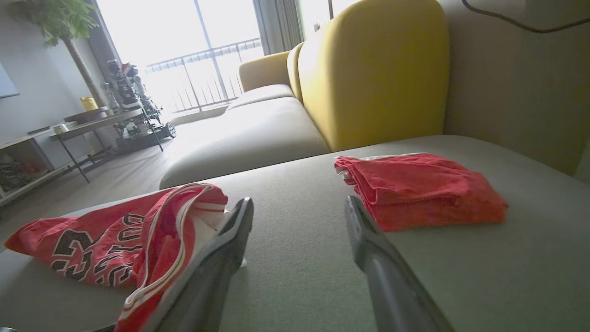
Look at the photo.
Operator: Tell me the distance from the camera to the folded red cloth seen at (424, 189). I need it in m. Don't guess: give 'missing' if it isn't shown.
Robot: Approximately 0.261m.
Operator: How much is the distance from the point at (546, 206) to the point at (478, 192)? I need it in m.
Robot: Approximately 0.097m.
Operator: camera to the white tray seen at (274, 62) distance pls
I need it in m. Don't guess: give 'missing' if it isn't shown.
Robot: missing
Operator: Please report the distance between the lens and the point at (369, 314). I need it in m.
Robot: Approximately 0.195m.
